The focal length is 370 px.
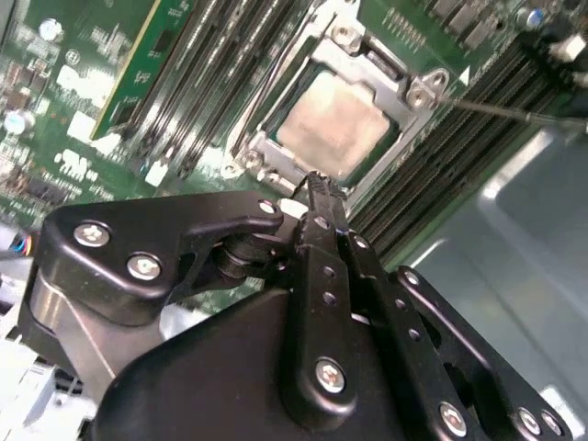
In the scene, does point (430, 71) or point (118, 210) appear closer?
point (118, 210)

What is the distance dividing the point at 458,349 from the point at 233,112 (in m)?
0.13

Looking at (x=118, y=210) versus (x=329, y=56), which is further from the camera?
(x=329, y=56)

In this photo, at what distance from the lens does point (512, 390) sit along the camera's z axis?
86mm

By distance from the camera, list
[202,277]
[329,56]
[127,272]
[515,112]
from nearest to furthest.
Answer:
[127,272] < [202,277] < [329,56] < [515,112]

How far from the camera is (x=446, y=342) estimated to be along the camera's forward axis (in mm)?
102

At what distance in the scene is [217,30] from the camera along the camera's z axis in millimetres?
151

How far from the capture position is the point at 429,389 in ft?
0.23

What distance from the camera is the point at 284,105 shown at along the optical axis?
6.56 inches

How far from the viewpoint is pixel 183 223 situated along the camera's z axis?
86mm

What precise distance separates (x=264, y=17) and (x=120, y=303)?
0.434 ft

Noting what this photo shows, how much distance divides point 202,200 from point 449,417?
74mm

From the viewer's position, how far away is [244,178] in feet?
0.62

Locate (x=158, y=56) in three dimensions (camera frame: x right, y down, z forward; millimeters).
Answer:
(-53, -64, 143)

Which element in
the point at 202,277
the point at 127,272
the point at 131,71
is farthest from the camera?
the point at 131,71

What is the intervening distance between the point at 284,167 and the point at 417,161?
70 mm

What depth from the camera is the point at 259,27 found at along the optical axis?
152mm

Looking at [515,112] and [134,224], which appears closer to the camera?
[134,224]

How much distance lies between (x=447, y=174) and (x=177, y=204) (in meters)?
0.15

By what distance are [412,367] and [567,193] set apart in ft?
0.47

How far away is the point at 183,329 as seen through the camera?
258mm

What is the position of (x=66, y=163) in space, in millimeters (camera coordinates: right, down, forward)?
(-111, -27, 178)

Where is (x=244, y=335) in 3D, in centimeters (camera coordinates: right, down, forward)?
(-0.9, 2.2, 7.0)
